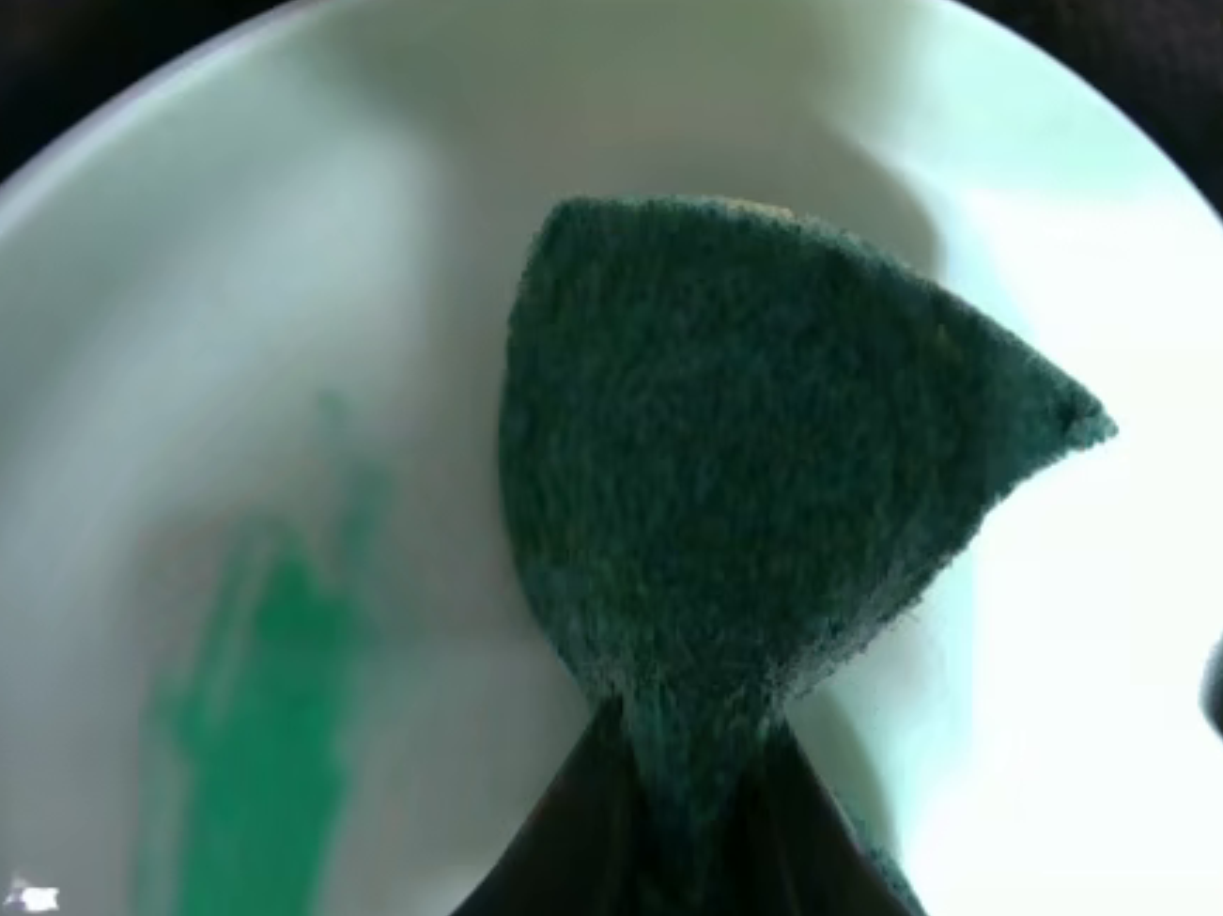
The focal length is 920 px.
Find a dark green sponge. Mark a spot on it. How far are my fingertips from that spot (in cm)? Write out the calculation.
Where the fingertips would meet: at (679, 751), depth ~ 9.5 cm
Dark green sponge: at (765, 483), depth ~ 8.5 cm
Ahead = object depth - fingertip depth = 8.5 - 9.5 = -1.0 cm
Right of the fingertips ~ 0.8 cm
Down from the fingertips ~ -2.9 cm
Total distance = sqrt(ahead**2 + right**2 + down**2) = sqrt((-1.0)**2 + 0.8**2 + (-2.9)**2) = 3.2 cm
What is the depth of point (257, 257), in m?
0.10
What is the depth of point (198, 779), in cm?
10.0
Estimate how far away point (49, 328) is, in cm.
8.9
